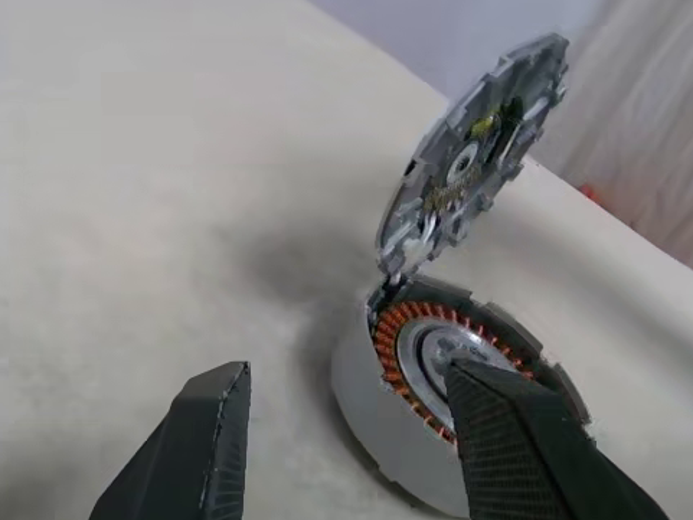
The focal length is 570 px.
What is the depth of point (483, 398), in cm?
8.7
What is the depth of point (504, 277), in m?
0.316
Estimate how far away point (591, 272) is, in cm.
37.5
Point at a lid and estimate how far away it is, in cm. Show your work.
Position in the image: (473, 151)
Edge pixels: (379, 262), (566, 43)
Apparent span = sqrt((566 - 379)^2 + (262 - 43)^2) = 288 px
Actual span ≈ 8.9 cm
Distance = focal length * actual span / apparent span = 570 * 8.9 / 288 = 17.6 cm
